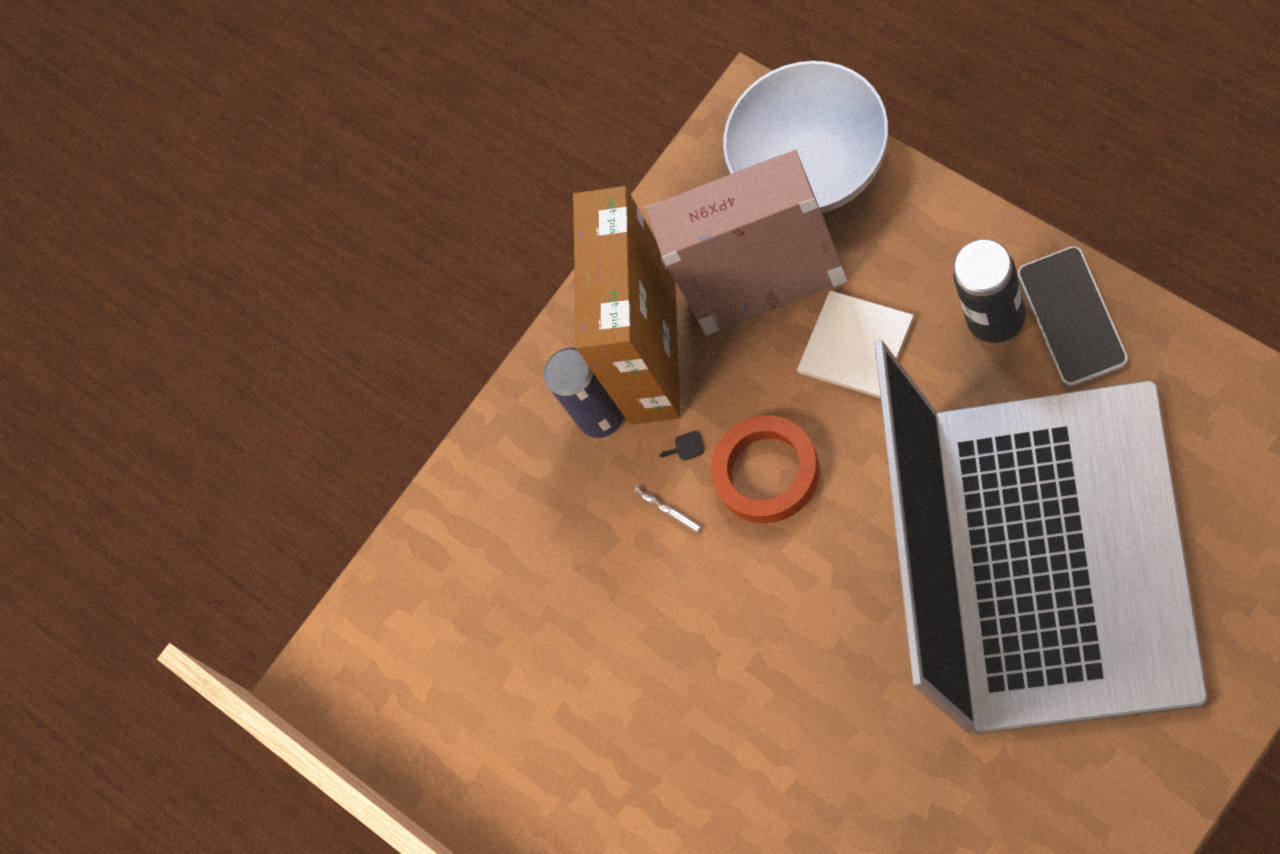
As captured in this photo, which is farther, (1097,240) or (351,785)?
(1097,240)

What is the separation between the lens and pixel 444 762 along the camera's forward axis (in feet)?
7.734

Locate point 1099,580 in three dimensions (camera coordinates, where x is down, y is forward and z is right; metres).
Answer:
(0.151, 2.243, 0.451)

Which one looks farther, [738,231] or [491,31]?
[491,31]

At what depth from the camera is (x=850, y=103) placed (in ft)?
8.142

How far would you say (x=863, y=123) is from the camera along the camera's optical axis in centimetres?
247.5

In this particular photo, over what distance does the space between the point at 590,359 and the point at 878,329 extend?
0.327 m

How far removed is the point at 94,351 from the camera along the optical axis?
140.33 inches

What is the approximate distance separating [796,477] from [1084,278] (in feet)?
1.189

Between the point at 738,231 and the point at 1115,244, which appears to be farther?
the point at 1115,244

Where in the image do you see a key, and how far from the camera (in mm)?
(687, 446), 2410 mm

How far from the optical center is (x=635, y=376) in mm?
2314

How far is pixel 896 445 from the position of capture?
2.136m

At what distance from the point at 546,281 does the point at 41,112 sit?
957 mm

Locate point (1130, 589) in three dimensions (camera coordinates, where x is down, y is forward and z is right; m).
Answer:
(0.159, 2.233, 0.479)

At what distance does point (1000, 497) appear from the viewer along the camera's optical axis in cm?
229.8

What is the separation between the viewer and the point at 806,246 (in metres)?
2.336

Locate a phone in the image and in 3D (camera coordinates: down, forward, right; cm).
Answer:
(1072, 316), at (-11.4, 235.0, 44.4)
